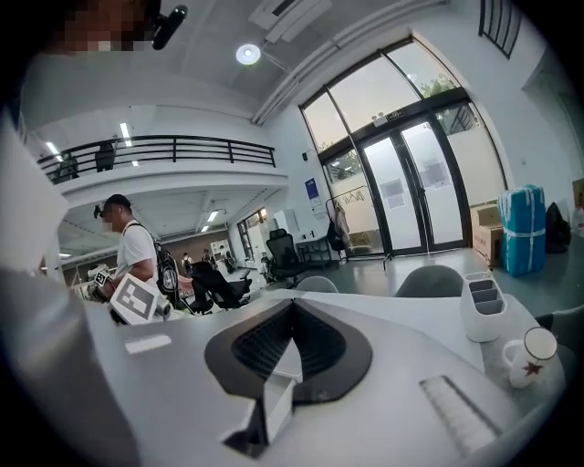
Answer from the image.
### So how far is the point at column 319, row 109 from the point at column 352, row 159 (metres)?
1.590 metres

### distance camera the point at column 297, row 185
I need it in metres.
3.359 metres

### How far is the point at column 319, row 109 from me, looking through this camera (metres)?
2.688 metres

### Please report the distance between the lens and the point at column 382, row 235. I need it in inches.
95.0 inches

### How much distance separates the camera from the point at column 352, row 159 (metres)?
2.538 metres

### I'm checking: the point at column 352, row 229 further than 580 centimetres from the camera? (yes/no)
no

